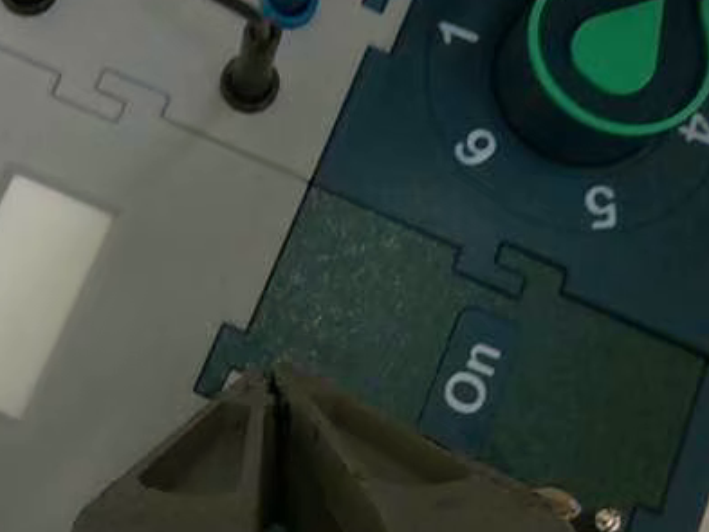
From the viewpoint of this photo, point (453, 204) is 0.186m away.
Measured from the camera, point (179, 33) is 0.178m away.
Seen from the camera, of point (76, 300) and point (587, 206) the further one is point (587, 206).
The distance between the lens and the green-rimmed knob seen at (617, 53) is 0.177m.
